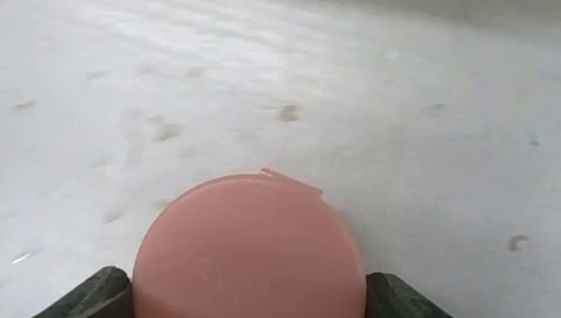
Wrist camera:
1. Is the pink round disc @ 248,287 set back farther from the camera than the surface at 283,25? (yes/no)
No.
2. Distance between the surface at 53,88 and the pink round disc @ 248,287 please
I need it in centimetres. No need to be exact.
Close to 10 centimetres.
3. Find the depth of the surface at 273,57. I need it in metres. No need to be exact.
0.18 metres, roughly.
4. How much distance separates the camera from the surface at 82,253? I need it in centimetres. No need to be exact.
Depth: 18 centimetres.
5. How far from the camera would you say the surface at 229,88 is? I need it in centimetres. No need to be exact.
Its depth is about 18 centimetres.
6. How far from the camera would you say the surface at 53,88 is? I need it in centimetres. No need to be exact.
Roughly 18 centimetres.
